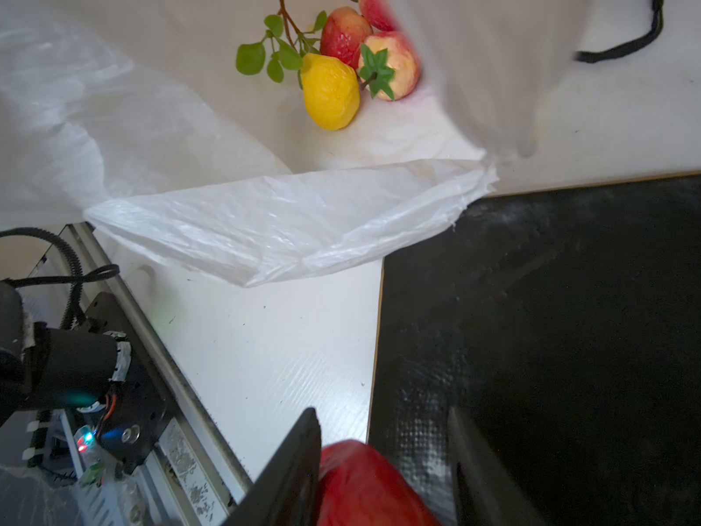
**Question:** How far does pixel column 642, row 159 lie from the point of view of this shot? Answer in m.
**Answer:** Approx. 0.162 m.

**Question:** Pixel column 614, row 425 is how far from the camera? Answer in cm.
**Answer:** Approx. 12.9 cm.

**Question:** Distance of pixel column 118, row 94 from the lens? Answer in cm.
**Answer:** Approx. 15.0 cm.

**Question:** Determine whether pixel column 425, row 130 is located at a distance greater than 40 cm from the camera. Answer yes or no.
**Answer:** No.

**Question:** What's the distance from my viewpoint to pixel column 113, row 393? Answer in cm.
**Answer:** Approx. 30.3 cm.

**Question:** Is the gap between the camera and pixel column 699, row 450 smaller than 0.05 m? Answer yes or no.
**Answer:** No.

